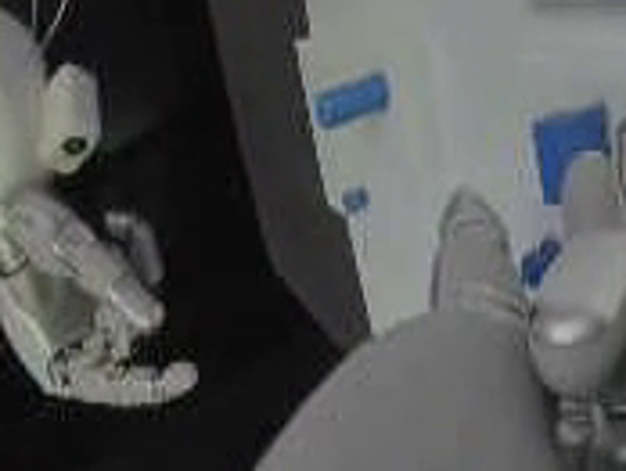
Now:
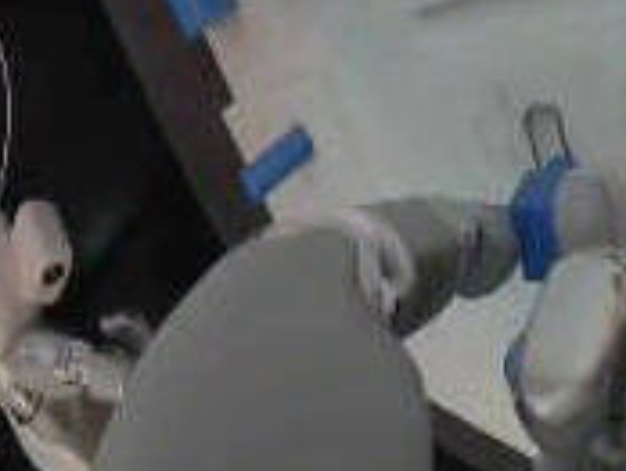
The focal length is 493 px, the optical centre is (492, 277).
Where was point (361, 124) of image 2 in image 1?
[444, 92]
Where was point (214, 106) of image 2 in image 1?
[289, 32]
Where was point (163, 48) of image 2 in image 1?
out of view
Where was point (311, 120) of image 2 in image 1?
[394, 72]
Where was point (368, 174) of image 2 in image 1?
[440, 140]
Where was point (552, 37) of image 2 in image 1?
out of view
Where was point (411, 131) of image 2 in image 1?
[496, 112]
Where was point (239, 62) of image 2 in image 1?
out of view
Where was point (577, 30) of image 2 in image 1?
out of view
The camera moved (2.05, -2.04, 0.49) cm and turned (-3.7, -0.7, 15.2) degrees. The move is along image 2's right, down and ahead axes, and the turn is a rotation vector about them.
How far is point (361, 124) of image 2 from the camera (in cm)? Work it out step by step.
Match in image 1: (444, 92)
Lens distortion: too large to triangulate
Depth by eye ≈ 22.0 cm
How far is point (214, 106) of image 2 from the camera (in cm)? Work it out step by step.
Match in image 1: (289, 32)
Lens distortion: too large to triangulate
Depth by eye ≈ 37.9 cm
